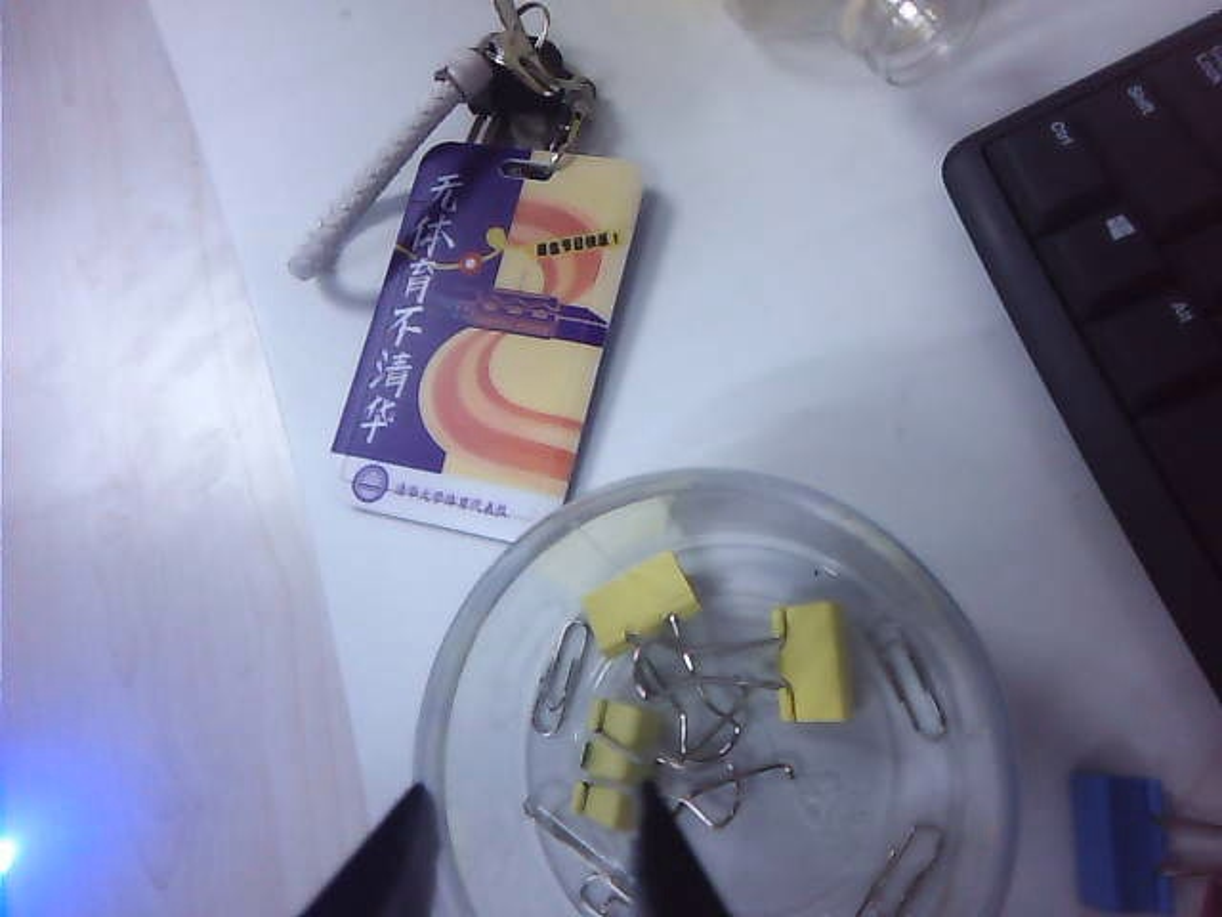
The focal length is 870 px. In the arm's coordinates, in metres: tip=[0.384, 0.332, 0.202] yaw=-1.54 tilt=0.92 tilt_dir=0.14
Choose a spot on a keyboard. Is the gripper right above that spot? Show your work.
Keyboard: pixel (1089, 195)
Going straight down, the gripper lands at: (660, 788)
Offset right in the picture ≈ 0.103 m
Offset up in the picture ≈ 0.130 m
Picture right, in the arm's axes = (cos(yaw), sin(yaw)) = (cos(-1.54), sin(-1.54)) = (0.031, -1.000)
Picture up, in the arm's axes = (-sin(yaw), cos(yaw)) = (1.000, 0.031)
Move = offset right * picture right + offset up * picture up = 0.103 * (0.031, -1.000) + 0.130 * (1.000, 0.031) = (0.133, -0.099) m
Goal = tip + move = (0.384, 0.332) + (0.133, -0.099) = (0.517, 0.233) m
Length of the move = sqrt(0.133^2 + (-0.099)^2) = 0.166 m
Lined up (within 0.02 m)? 0.166 >= 0.02, so no
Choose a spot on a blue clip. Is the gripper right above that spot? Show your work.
Blue clip: pixel (1117, 810)
Going straight down, the gripper lands at: (660, 788)
Offset right in the picture ≈ 0.094 m
Offset up in the picture ≈ -0.003 m
Picture right, in the arm's axes = (cos(yaw), sin(yaw)) = (cos(-1.54), sin(-1.54)) = (0.031, -1.000)
Picture up, in the arm's axes = (-sin(yaw), cos(yaw)) = (1.000, 0.031)
Move = offset right * picture right + offset up * picture up = 0.094 * (0.031, -1.000) + (-0.003) * (1.000, 0.031) = (0.000, -0.094) m
Goal = tip + move = (0.384, 0.332) + (0.000, -0.094) = (0.384, 0.238) m
Length of the move = sqrt(0.000^2 + (-0.094)^2) = 0.094 m
Lined up (within 0.02 m)? 0.094 >= 0.02, so no
